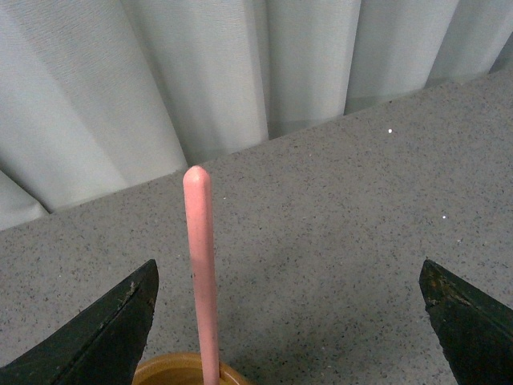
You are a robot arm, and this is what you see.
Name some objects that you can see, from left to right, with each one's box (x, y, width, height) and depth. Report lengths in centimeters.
white curtain: [0, 0, 513, 229]; 27.6 cm
pink stick: [184, 166, 36, 219]; 9.2 cm

